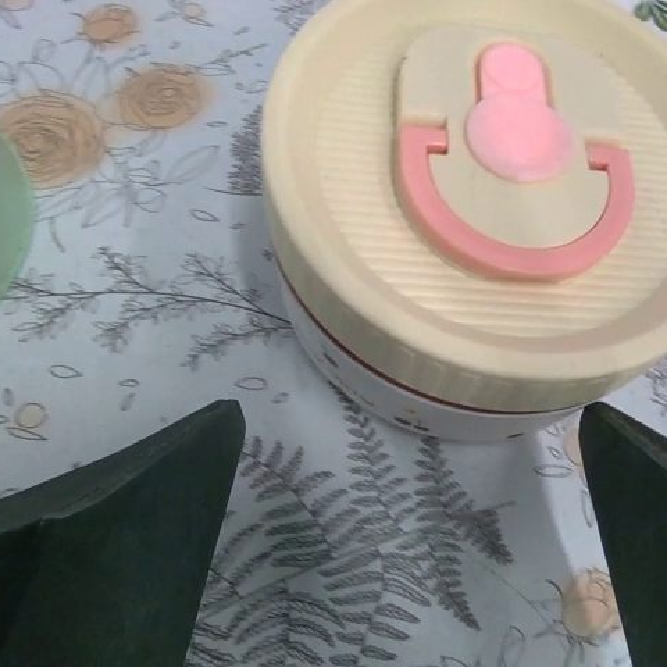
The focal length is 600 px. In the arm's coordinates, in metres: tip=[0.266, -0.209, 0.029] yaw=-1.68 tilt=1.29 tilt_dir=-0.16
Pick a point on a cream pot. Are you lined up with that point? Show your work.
Cream pot: at (503, 209)
Spot straight below the gripper: (412, 415)
Gap right in the image ≈ 0.014 m
Gap up in the image ≈ 0.034 m
Image right, in the arm's axes = (cos(yaw), sin(yaw)) = (cos(-1.68), sin(-1.68)) = (-0.109, -0.994)
Image up, in the arm's axes = (-sin(yaw), cos(yaw)) = (0.994, -0.109)
Move = gap right · image right + gap up · image up = 0.014 · (-0.109, -0.994) + 0.034 · (0.994, -0.109) = (0.032, -0.018) m
Goal = tip + move = (0.266, -0.209) + (0.032, -0.018) = (0.298, -0.227) m
Distance to move = √(0.032² + (-0.018)²) = 0.037 m
Lined up (within 0.02 m)? 0.037 ≥ 0.02, so no
